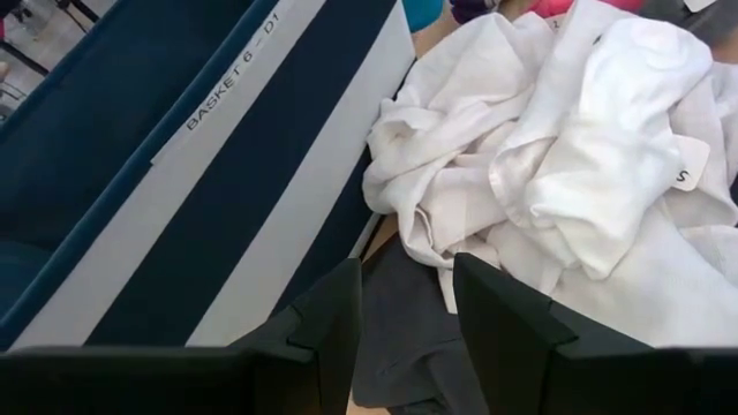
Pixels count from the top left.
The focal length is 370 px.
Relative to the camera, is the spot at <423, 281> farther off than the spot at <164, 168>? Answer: yes
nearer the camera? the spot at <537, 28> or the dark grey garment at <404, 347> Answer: Between the spot at <537, 28> and the dark grey garment at <404, 347>, the one that comes first in depth is the dark grey garment at <404, 347>.
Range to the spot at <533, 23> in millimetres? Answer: The spot at <533, 23> appears at a camera distance of 388 mm.
